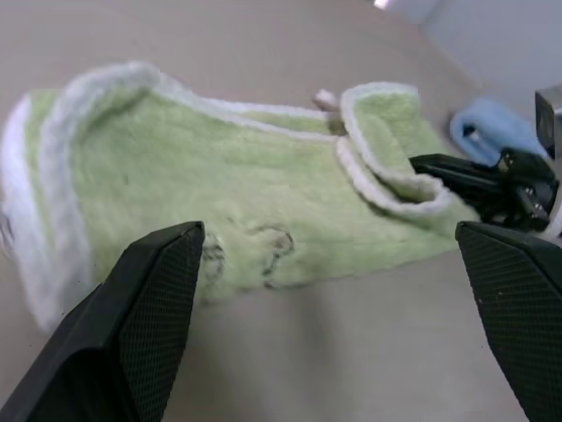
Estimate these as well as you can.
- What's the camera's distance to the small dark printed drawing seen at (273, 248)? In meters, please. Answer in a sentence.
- The distance between the lens and the small dark printed drawing seen at (273, 248) is 0.181 meters.
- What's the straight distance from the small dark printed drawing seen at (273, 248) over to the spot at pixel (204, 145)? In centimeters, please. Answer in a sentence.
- The small dark printed drawing seen at (273, 248) and the spot at pixel (204, 145) are 6.6 centimeters apart.
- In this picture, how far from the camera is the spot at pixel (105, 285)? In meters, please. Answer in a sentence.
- Relative to the camera, the spot at pixel (105, 285) sits at a depth of 0.068 meters.
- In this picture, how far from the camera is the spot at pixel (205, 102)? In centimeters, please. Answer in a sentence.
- Along the camera's viewing axis, the spot at pixel (205, 102) is 20.6 centimeters out.
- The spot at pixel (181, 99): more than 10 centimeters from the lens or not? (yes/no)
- Yes.
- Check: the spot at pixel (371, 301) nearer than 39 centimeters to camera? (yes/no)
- Yes.
